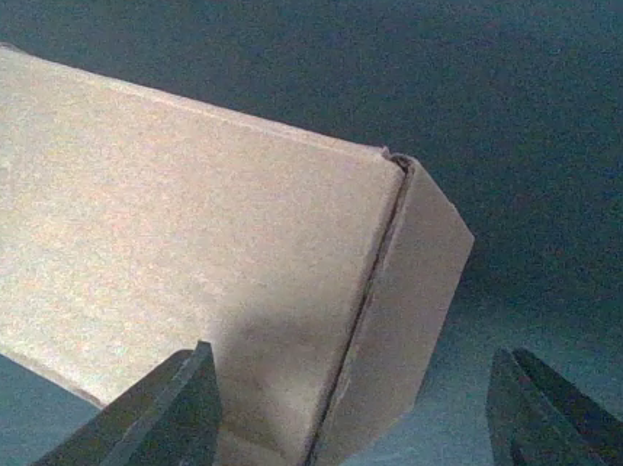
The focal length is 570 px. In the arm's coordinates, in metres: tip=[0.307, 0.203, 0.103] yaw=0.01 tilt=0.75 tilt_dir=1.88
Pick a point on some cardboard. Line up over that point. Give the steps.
Cardboard: pixel (103, 221)
Going straight down, the gripper lands at: (354, 378)
Error right in the picture ~ -0.049 m
Error up in the picture ~ 0.028 m
Picture right, in the arm's axes = (cos(yaw), sin(yaw)) = (cos(0.01), sin(0.01)) = (1.000, 0.010)
Picture up, in the arm's axes = (-sin(yaw), cos(yaw)) = (-0.010, 1.000)
Move = error right * picture right + error up * picture up = -0.049 * (1.000, 0.010) + 0.028 * (-0.010, 1.000) = (-0.049, 0.028) m
New position = tip + move = (0.307, 0.203) + (-0.049, 0.028) = (0.258, 0.231) m
Distance to move = sqrt((-0.049)**2 + 0.028**2) = 0.056 m
Lined up before moving (within 0.02 m)? 0.056 >= 0.02, so no
